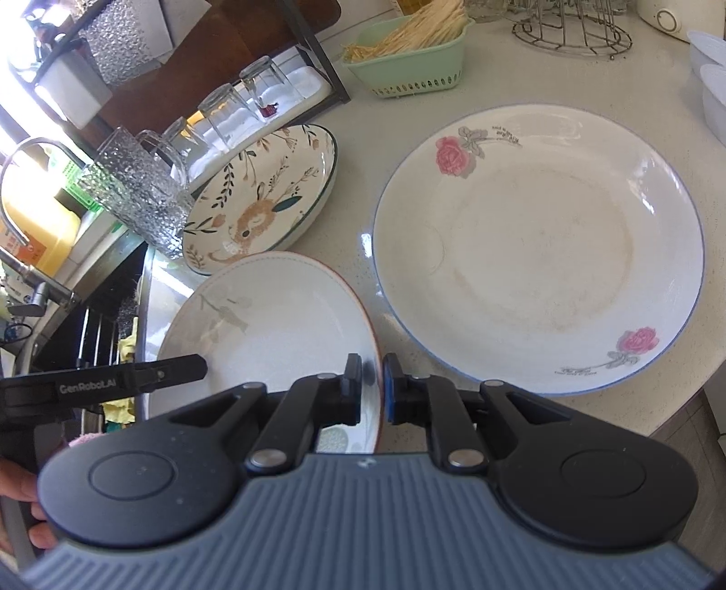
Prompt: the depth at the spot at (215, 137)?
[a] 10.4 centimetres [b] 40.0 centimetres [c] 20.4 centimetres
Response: b

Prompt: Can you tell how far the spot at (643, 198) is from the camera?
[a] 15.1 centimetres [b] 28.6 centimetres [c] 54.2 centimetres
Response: a

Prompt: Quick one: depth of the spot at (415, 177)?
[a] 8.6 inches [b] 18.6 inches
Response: a

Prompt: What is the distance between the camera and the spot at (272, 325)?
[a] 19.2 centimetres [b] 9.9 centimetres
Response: a

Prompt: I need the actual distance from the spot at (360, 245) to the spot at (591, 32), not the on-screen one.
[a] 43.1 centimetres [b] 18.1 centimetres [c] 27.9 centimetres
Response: a

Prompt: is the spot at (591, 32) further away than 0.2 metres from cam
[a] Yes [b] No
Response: a

